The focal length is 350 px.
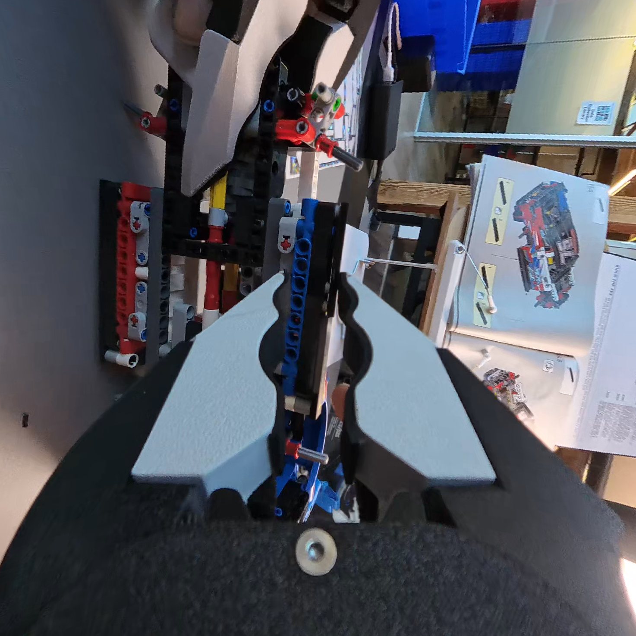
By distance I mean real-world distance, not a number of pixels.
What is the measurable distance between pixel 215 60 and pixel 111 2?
9.0 cm

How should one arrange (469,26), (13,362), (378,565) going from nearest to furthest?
1. (378,565)
2. (13,362)
3. (469,26)

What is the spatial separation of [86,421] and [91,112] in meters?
0.163

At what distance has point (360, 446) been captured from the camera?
0.235 ft

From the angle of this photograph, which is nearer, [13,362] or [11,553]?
[11,553]

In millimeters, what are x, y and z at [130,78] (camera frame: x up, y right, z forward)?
(125, -97, 178)

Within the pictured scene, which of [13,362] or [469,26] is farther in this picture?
[469,26]

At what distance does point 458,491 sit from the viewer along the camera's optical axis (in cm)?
6.2

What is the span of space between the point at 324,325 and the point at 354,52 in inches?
5.83

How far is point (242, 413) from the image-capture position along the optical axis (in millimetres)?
76

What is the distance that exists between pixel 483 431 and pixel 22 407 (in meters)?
0.200

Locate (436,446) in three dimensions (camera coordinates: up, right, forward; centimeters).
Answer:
(-2.5, 2.4, 6.9)

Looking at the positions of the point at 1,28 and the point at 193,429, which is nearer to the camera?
the point at 193,429

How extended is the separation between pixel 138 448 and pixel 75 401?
6.22 inches

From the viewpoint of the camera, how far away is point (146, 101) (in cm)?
18.8

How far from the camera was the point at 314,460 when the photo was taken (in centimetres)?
17.1

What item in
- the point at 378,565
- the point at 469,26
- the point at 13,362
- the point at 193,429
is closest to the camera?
the point at 378,565

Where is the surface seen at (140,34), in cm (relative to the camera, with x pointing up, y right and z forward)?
(14.8, -9.2, 17.8)

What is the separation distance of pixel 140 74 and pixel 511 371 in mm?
507

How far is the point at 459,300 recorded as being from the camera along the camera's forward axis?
465mm

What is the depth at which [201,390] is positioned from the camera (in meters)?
0.081

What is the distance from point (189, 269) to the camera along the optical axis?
0.188 metres

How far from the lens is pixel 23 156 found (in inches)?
5.71
